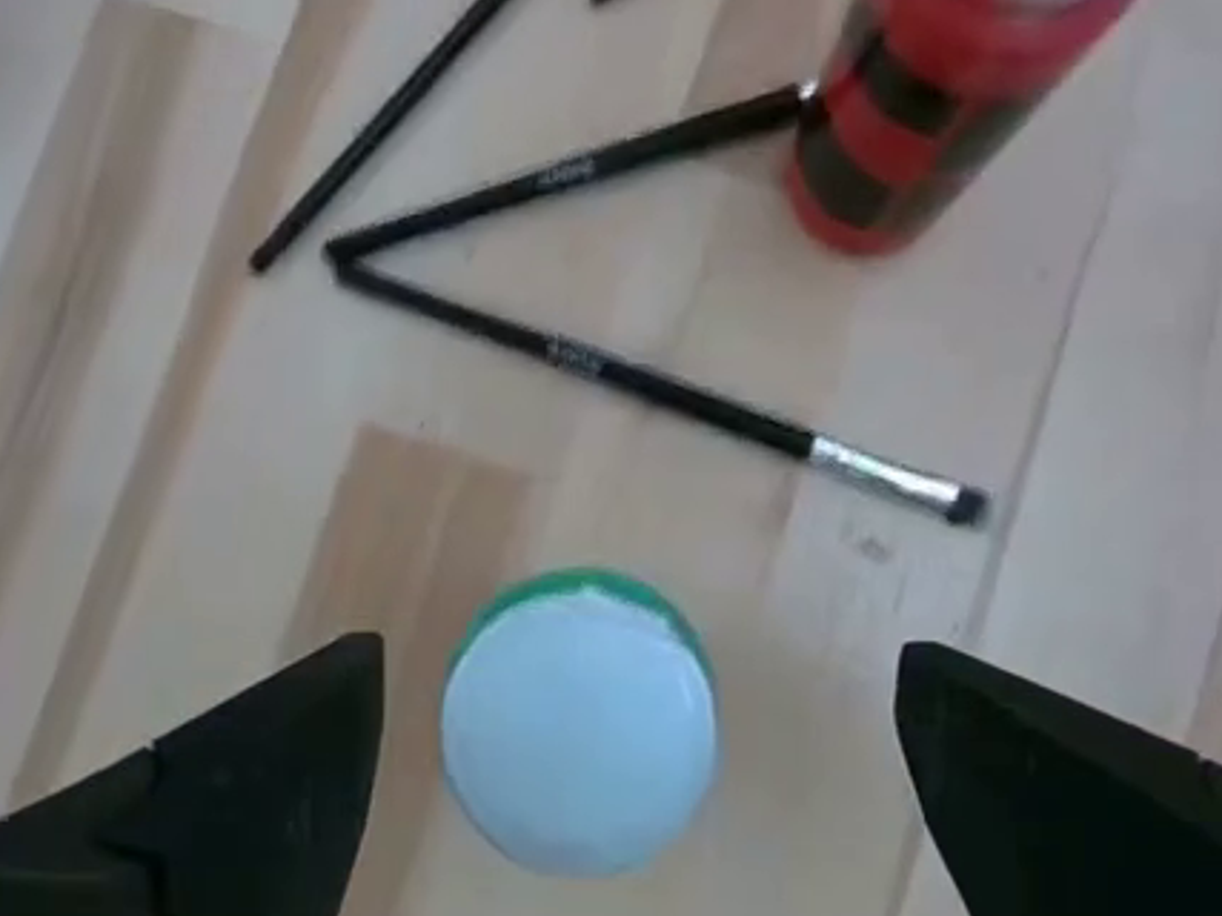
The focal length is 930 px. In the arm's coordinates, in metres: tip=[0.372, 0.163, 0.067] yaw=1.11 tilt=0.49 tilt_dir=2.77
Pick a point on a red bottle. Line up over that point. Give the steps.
Red bottle: pixel (931, 113)
Where the gripper would land: (649, 674)
Gap right in the picture ~ 0.045 m
Gap up in the picture ~ 0.084 m
Picture right, in the arm's axes = (cos(yaw), sin(yaw)) = (cos(1.11), sin(1.11)) = (0.445, 0.896)
Picture up, in the arm's axes = (-sin(yaw), cos(yaw)) = (-0.896, 0.445)
Move = gap right * picture right + gap up * picture up = 0.045 * (0.445, 0.896) + 0.084 * (-0.896, 0.445) = (-0.055, 0.078) m
New position = tip + move = (0.372, 0.163) + (-0.055, 0.078) = (0.317, 0.241) m
Length of the move = sqrt((-0.055)**2 + 0.078**2) = 0.095 m
Already lined up (within 0.02 m)? 0.095 >= 0.02, so no
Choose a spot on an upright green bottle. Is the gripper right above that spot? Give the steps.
Upright green bottle: pixel (579, 717)
Where the gripper would land: (649, 674)
Gap right in the picture ~ -0.009 m
Gap up in the picture ~ -0.003 m
Picture right, in the arm's axes = (cos(yaw), sin(yaw)) = (cos(1.11), sin(1.11)) = (0.445, 0.896)
Picture up, in the arm's axes = (-sin(yaw), cos(yaw)) = (-0.896, 0.445)
Move = gap right * picture right + gap up * picture up = -0.009 * (0.445, 0.896) + (-0.003) * (-0.896, 0.445) = (-0.001, -0.009) m
New position = tip + move = (0.372, 0.163) + (-0.001, -0.009) = (0.371, 0.154) m
Length of the move = sqrt((-0.001)**2 + (-0.009)**2) = 0.009 m
Lined up (within 0.02 m)? 0.009 < 0.02, so yes
